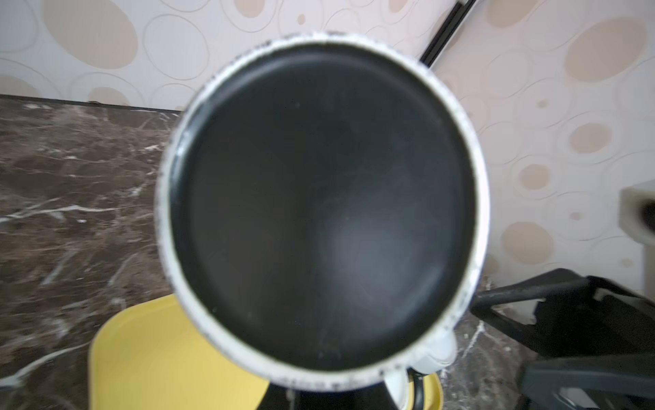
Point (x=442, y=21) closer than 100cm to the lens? yes
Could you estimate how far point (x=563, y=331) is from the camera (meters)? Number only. 0.173
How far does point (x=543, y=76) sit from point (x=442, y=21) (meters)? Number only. 0.293
